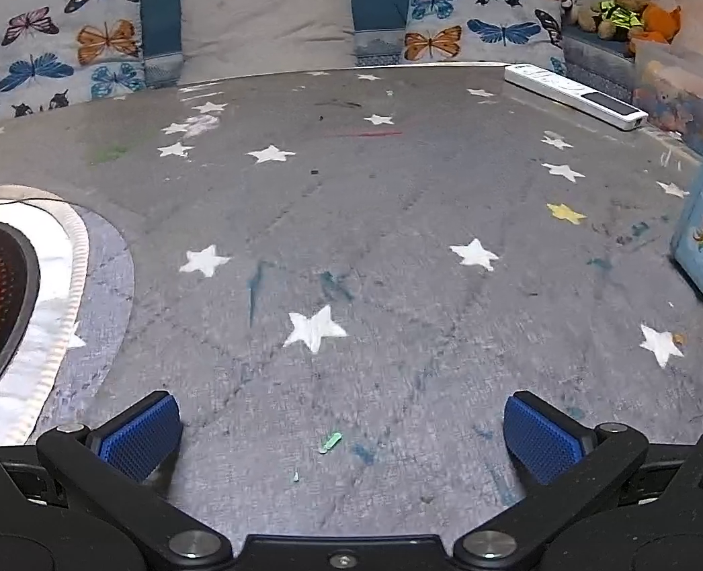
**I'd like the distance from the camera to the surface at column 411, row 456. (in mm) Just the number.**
147

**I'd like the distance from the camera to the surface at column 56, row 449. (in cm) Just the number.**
7.6

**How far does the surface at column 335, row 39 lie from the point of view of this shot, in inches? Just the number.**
60.7

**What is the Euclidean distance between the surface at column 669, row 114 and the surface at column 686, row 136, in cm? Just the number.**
8.2

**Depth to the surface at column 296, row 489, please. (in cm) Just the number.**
13.7

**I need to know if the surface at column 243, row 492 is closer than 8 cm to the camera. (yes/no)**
no

